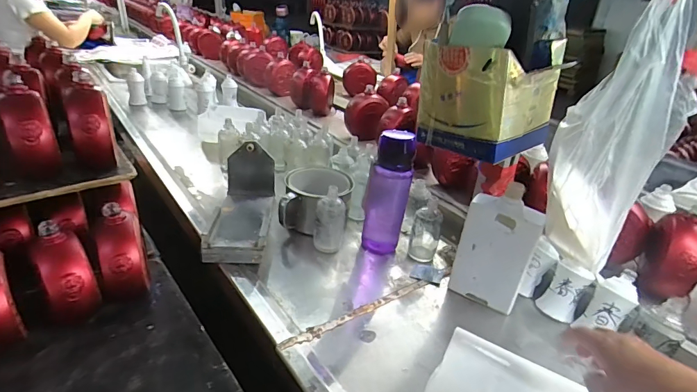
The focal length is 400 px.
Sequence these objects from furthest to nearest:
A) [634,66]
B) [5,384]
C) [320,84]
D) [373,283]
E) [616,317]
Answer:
[320,84]
[373,283]
[616,317]
[5,384]
[634,66]

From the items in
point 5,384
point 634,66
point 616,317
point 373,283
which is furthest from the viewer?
point 373,283

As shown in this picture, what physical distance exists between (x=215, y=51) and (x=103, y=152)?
5.580 feet

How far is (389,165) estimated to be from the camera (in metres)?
0.68

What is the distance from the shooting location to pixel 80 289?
54.2 centimetres

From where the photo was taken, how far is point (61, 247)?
0.55 m

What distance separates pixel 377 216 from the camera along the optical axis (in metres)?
0.72

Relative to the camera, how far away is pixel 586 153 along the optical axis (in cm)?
47.5

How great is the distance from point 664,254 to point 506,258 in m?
0.29

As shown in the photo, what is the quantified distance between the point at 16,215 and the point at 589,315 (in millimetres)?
915

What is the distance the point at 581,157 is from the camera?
48.1cm

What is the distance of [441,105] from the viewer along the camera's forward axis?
515mm

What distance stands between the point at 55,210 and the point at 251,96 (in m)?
0.91

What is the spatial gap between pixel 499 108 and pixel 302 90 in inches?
39.84

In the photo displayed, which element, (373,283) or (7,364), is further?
(373,283)

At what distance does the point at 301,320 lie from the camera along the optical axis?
1.946ft

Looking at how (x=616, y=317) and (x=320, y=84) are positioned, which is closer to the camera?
(x=616, y=317)

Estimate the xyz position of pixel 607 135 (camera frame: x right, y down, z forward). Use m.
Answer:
(0.303, -0.071, 0.464)

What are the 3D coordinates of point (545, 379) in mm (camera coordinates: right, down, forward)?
(256, 238, 516)

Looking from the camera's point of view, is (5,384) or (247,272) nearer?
(5,384)

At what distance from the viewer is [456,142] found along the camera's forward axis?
20.74 inches

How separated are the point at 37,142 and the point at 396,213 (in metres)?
0.57

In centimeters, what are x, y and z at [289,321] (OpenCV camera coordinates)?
(-8.7, 18.4, 58.3)
